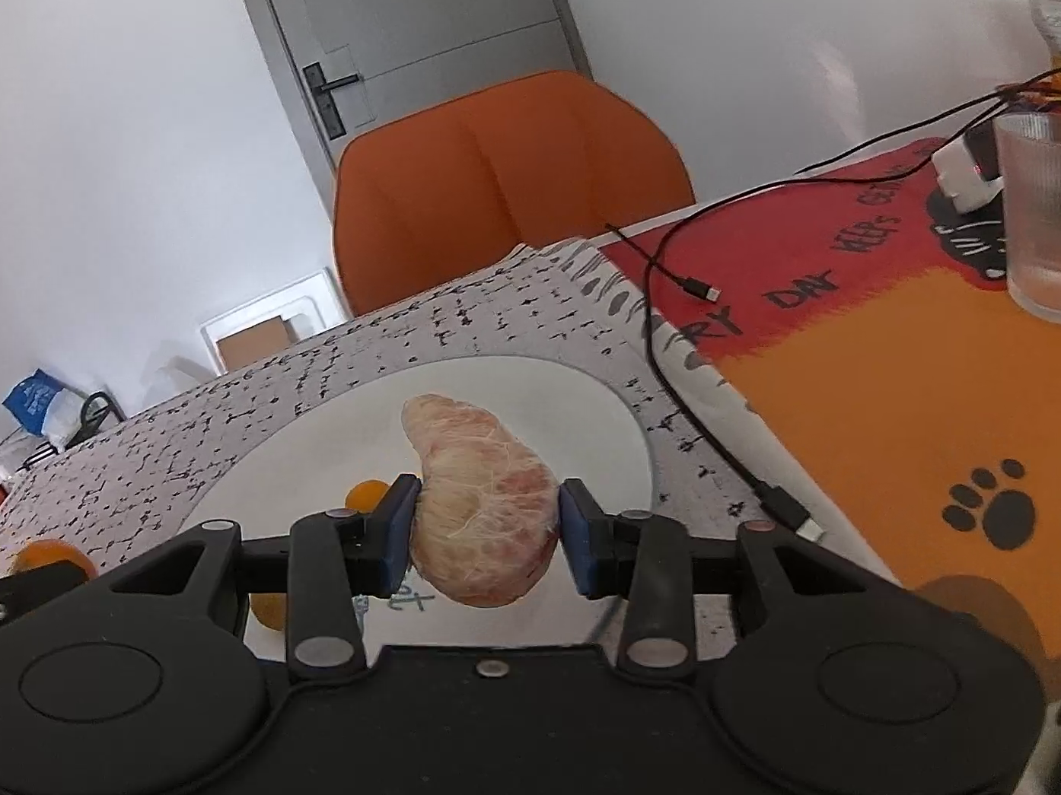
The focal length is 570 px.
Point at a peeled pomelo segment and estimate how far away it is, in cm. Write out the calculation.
Position in the image: (481, 506)
Endpoints: (417, 504), (558, 494)
Apparent size = √((558 - 417)² + (504 - 494)²) = 141 px
True size ≈ 3.1 cm
Distance = focal length · true size / apparent size = 570 · 3.1 / 141 = 12.5 cm
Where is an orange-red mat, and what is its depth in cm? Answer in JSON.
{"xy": [896, 369], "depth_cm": 22.3}
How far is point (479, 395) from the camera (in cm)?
26.3
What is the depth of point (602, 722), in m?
0.046
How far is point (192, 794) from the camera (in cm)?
3.3
